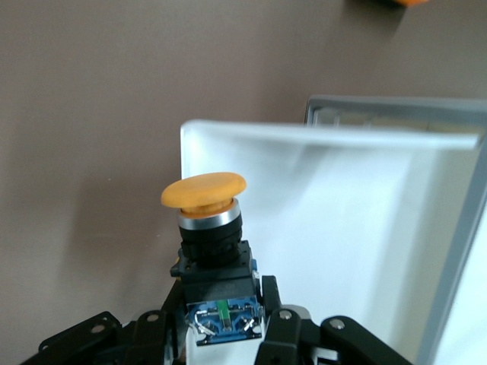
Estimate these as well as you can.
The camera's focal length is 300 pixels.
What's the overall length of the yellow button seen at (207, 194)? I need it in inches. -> It's about 1.5 in long.
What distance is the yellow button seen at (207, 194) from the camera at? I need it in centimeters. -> About 12.8 cm from the camera.
